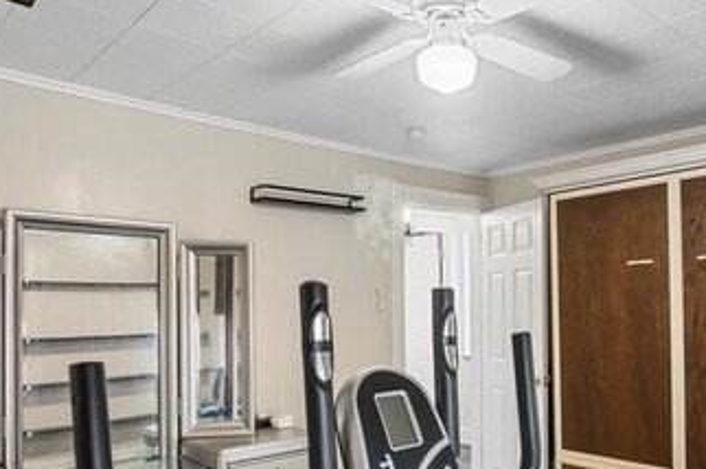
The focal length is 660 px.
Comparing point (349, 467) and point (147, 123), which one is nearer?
point (349, 467)

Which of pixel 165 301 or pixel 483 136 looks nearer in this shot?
pixel 165 301

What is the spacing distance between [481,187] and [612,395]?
1938 millimetres

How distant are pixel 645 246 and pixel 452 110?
1.22 meters

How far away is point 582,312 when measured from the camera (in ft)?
11.8

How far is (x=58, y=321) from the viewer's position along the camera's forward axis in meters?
2.99

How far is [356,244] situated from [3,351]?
76.0 inches

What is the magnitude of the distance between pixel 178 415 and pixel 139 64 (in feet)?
5.08

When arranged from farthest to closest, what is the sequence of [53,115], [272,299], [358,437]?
[272,299], [53,115], [358,437]

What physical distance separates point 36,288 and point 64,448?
680 mm

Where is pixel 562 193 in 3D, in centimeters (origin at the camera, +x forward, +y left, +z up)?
(376, -122, 23)

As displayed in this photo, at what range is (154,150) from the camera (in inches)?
135

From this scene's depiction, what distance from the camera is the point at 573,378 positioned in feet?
11.8

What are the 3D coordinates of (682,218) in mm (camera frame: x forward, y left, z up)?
(3137, -1649, 85)

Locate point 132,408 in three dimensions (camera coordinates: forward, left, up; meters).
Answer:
(3.11, 0.98, -0.80)

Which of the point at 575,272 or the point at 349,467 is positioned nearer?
the point at 349,467

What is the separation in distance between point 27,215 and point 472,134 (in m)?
2.23

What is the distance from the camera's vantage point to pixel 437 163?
14.8 ft

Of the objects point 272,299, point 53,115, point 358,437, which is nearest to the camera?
point 358,437

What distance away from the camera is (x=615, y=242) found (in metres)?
3.45

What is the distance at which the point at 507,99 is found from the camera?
3167 mm

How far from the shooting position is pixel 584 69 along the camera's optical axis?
2.74 meters

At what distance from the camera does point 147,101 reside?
3.38m
